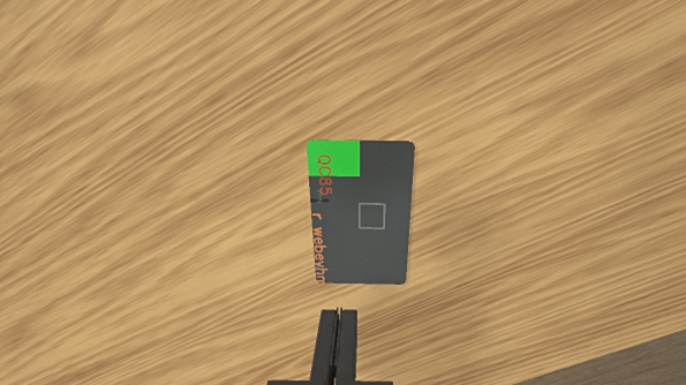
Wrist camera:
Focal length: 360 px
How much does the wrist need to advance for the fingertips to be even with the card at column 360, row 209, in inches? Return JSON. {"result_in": 3.0}
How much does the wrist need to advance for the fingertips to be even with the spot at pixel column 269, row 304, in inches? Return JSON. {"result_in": 2.9}
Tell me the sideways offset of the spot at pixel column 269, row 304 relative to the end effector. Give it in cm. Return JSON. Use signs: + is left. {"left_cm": 5.2}
